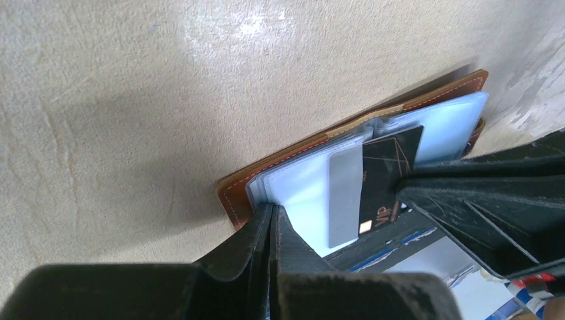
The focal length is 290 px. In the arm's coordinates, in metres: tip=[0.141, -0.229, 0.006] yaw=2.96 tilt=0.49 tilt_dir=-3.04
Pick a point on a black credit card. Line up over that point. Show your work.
Black credit card: pixel (389, 151)
Spot straight below the gripper: (267, 202)
Gap right in the picture ≈ 0.065 m
Gap up in the picture ≈ 0.022 m
Picture right, in the arm's axes = (cos(yaw), sin(yaw)) = (cos(2.96), sin(2.96)) = (-0.984, 0.181)
Picture up, in the arm's axes = (-sin(yaw), cos(yaw)) = (-0.181, -0.984)
Move = gap right × picture right + gap up × picture up = 0.065 × (-0.984, 0.181) + 0.022 × (-0.181, -0.984) = (-0.068, -0.010) m
Target = tip + move = (0.141, -0.229) + (-0.068, -0.010) = (0.073, -0.239) m
Length of the move = √((-0.068)² + (-0.010)²) = 0.069 m
Lined up already (within 0.02 m)? 0.069 ≥ 0.02, so no
